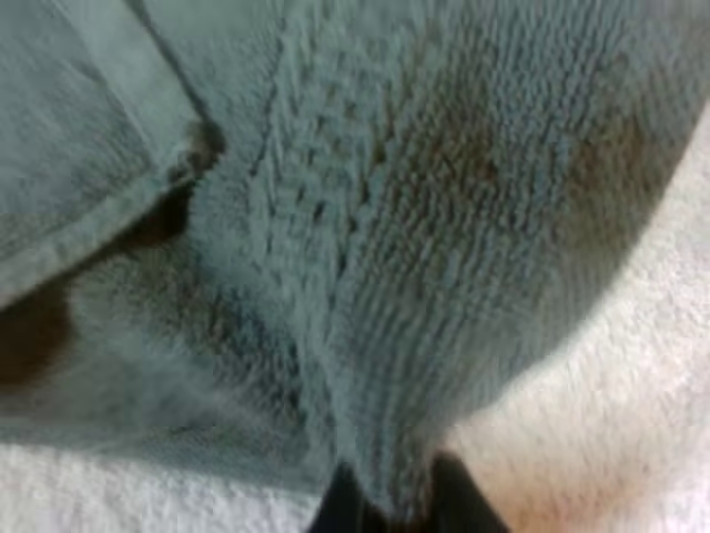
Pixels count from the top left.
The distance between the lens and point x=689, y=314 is 16.3 centimetres.
